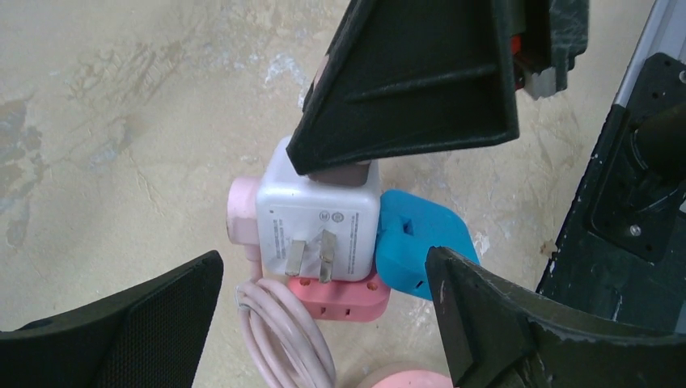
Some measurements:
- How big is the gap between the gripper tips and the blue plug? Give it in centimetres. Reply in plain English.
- 5.8 centimeters in a straight line.
